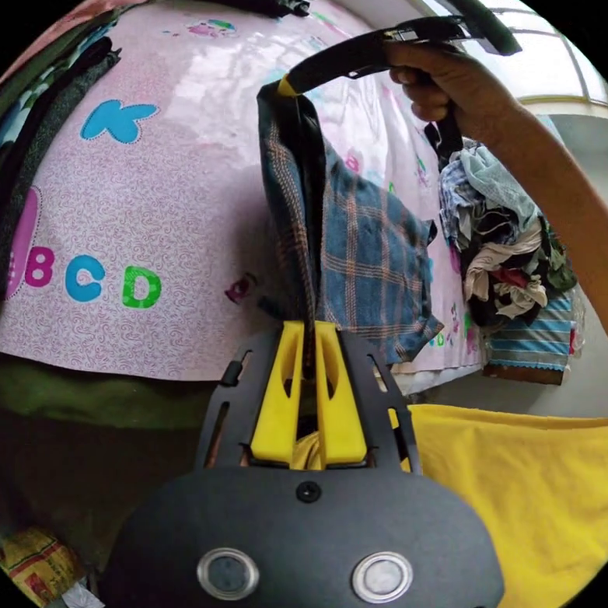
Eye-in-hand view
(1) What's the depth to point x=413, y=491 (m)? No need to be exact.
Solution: 0.04 m
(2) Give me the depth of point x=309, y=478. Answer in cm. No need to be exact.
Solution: 5 cm
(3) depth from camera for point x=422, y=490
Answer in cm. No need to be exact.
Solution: 4 cm
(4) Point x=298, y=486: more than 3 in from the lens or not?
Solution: no
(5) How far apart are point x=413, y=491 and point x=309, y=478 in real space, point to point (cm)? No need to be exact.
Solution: 3 cm
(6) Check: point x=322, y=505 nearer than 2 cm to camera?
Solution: no
